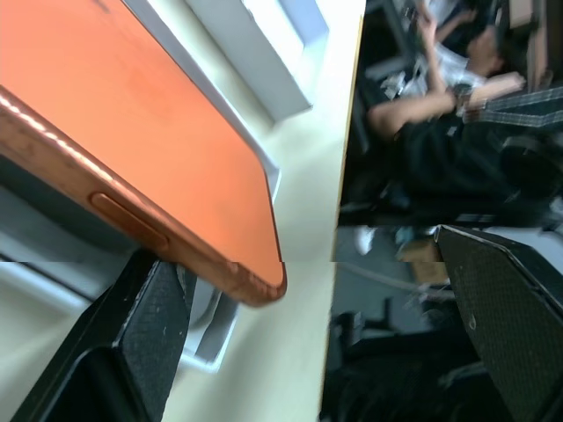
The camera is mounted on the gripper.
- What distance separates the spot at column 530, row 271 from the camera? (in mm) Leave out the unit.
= 63
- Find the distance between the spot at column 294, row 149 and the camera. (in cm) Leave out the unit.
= 23
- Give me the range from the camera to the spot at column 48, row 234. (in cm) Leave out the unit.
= 9
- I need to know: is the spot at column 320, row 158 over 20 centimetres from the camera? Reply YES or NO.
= YES
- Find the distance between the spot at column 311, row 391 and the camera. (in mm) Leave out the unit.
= 175
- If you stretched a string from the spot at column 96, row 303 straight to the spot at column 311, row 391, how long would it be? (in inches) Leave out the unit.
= 6
